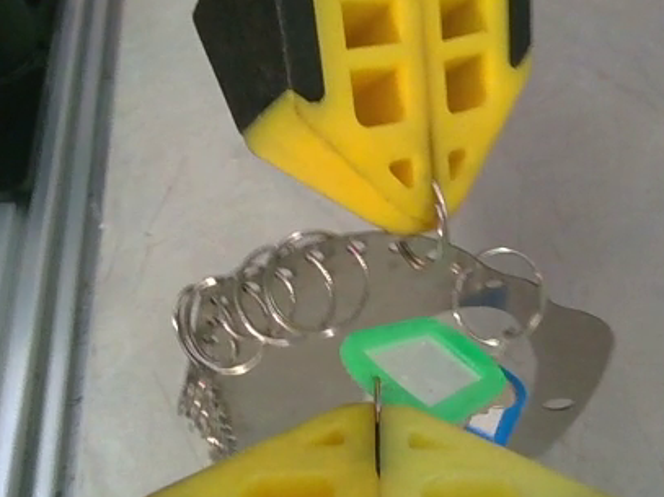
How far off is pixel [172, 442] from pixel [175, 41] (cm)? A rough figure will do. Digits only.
25

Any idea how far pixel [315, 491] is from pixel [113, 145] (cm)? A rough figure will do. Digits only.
32

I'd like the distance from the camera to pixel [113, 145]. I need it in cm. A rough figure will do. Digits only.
36

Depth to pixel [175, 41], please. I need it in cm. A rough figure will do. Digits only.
41

